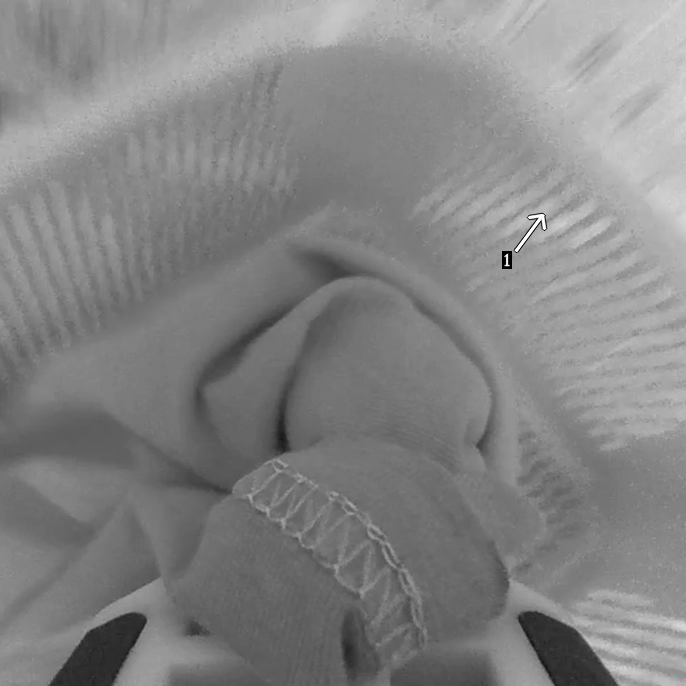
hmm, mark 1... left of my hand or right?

right

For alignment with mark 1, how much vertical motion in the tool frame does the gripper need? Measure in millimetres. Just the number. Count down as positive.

-28

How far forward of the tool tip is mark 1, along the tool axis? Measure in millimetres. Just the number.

126

